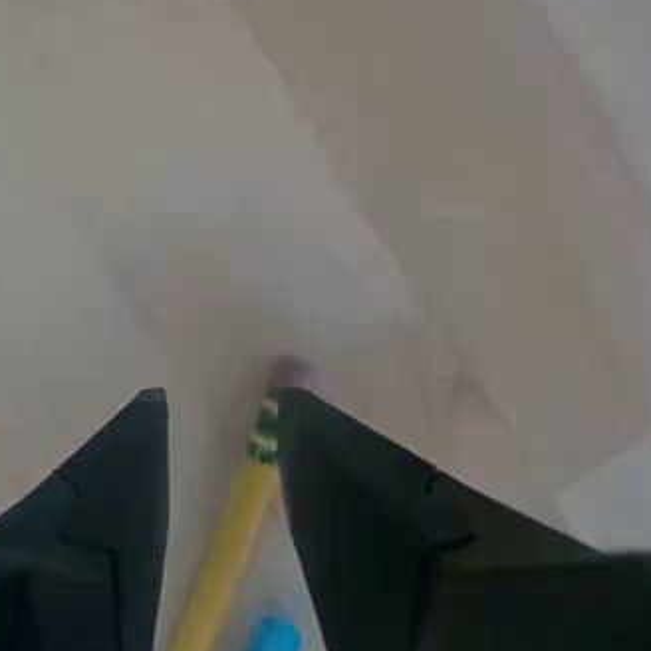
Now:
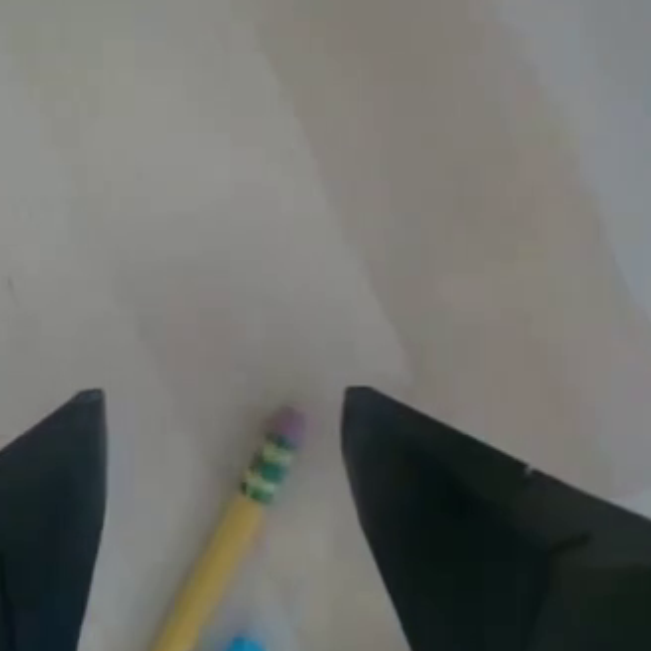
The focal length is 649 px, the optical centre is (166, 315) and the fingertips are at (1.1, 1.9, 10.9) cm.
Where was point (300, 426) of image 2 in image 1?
[304, 377]
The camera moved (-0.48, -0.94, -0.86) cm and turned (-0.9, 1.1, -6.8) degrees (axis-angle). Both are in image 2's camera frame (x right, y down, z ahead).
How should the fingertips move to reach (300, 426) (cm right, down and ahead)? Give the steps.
In image 1: (304, 377)
Lens distortion: small
With the camera's turn undone = (304, 377) rotated by (0.9, -1.1, 6.8) degrees = (283, 382)
Disparity in y = 382 - 426 = -44 px
Pixels from centre = 382 - 315 = 67 px
Depth = (focal length * move down - pixels from centre * move ahead) / disparity = (649 * (-0.94) - 67 * (-0.86)) / (-44) = (-610.06 - (-57.62)) / (-44) = -552.44 / (-44) = 12.6 cm
Right of the camera = (x - centre x) * depth / focal length = (300 - 166) * 12.6 / 649 = 2.6 cm
Down from the camera = (y - centre y) * depth / focal length = (426 - 315) * 12.6 / 649 = 2.2 cm
Offset = (right, down, depth) - fingertips = (2.6, 2.2, 12.6) - (1.1, 1.9, 10.9) = (1.5, 0.3, 1.7) cm
Between the fingers? maybe
